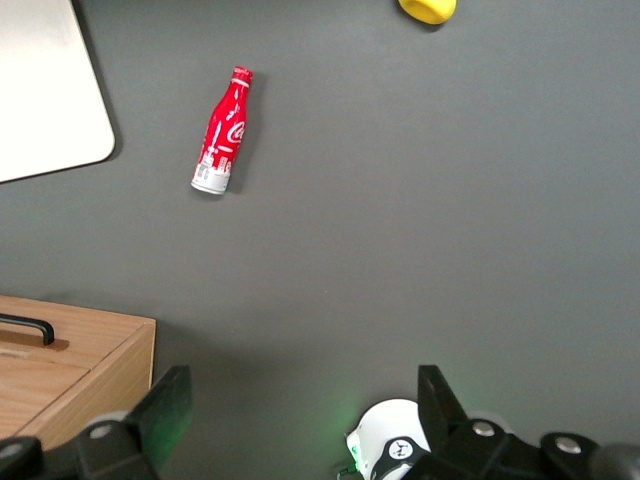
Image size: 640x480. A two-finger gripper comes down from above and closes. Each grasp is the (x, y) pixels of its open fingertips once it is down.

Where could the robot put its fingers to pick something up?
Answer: [[205, 123], [249, 139]]

